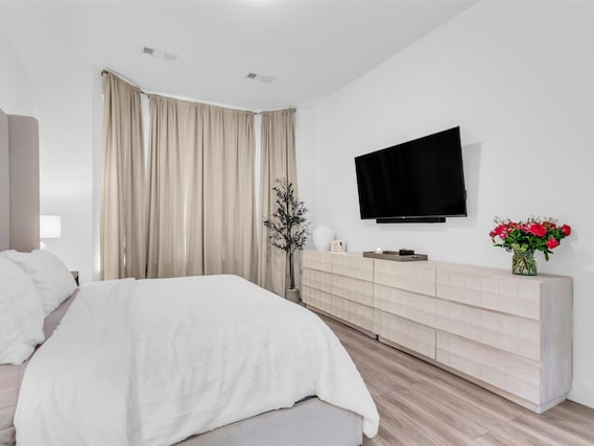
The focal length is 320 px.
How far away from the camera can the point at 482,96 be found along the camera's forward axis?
2601mm

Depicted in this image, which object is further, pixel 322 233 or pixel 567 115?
pixel 322 233

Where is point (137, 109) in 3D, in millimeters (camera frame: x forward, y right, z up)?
(3943, -1972, 1401)

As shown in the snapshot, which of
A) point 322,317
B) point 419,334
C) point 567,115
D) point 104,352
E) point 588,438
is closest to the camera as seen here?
point 104,352

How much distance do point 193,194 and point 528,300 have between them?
3.74 metres

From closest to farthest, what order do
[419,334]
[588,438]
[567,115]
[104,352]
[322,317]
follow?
1. [104,352]
2. [588,438]
3. [567,115]
4. [419,334]
5. [322,317]

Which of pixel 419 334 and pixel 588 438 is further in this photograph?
pixel 419 334

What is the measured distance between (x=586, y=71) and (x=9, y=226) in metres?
4.16

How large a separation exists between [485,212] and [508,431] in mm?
1509

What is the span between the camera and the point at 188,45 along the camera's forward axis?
3.11m

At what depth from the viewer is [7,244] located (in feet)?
7.86

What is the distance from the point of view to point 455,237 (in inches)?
111

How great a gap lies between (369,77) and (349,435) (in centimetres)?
355

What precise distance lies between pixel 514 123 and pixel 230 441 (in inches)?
106

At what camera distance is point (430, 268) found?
2567 mm

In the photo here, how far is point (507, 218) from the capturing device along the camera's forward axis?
243 centimetres

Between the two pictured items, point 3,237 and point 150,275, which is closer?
point 3,237

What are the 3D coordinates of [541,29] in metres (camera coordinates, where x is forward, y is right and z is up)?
(2.24, 1.67, 1.32)

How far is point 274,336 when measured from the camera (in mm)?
1488

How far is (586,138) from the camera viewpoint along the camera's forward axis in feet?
6.66

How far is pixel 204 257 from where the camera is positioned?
4309 millimetres

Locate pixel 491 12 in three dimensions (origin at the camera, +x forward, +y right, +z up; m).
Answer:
(2.52, 1.50, 1.63)

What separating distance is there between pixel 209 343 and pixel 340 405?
0.68m
